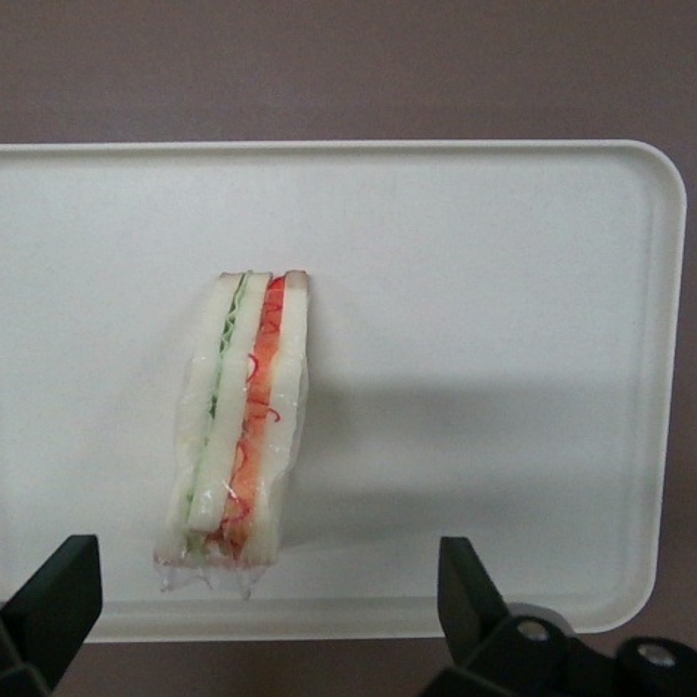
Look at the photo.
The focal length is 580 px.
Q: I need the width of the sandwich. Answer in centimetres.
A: 5.5
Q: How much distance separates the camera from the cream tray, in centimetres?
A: 30.0
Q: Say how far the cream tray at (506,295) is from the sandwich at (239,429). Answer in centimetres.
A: 15.8
